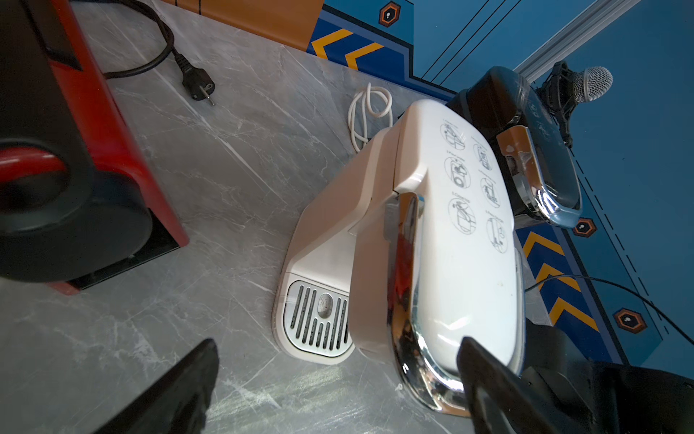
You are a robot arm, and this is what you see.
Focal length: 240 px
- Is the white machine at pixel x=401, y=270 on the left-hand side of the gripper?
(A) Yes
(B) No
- (B) No
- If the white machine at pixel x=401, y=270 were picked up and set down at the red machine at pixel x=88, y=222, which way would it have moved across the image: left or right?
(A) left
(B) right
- (A) left
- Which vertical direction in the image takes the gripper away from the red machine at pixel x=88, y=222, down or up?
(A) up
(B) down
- (B) down
